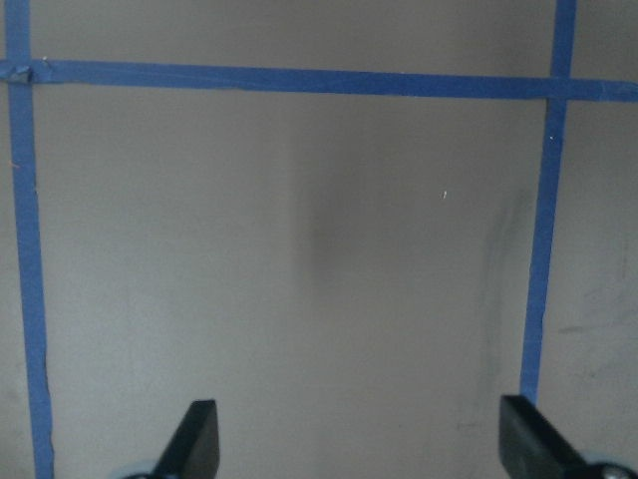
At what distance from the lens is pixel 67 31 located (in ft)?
0.647

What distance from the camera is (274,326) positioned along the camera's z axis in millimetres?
225

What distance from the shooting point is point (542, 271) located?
0.757 ft

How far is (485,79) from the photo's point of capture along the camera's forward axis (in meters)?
0.214

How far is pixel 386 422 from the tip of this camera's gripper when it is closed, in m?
0.087

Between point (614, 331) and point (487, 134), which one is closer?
point (487, 134)

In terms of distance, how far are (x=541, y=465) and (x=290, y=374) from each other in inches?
5.23

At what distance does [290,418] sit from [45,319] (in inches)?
4.97

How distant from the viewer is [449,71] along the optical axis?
0.212 meters

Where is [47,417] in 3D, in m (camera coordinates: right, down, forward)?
(-0.132, 0.085, 0.223)

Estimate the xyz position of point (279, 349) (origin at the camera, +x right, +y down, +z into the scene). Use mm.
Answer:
(-20, 53, 227)

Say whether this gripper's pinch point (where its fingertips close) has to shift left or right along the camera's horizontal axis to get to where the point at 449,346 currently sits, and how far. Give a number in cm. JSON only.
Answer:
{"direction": "right", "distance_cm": 5.3}

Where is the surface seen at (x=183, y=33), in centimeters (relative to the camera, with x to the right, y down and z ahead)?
(-5.9, -9.0, 20.1)

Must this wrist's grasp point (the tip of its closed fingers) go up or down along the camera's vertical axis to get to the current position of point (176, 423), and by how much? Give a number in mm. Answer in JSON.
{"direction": "down", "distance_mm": 32}

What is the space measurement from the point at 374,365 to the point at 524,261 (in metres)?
0.091

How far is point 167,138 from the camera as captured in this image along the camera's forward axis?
0.681ft

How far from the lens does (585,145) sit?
22.3cm

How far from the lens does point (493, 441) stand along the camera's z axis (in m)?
0.243

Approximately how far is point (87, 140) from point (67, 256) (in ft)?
0.177

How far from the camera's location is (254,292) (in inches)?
8.73

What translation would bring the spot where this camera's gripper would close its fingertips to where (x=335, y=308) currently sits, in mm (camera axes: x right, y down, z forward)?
(-5, -25, 65)

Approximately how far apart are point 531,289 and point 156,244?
0.184 meters

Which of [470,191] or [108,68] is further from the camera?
[470,191]

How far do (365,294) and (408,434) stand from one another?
0.257 ft
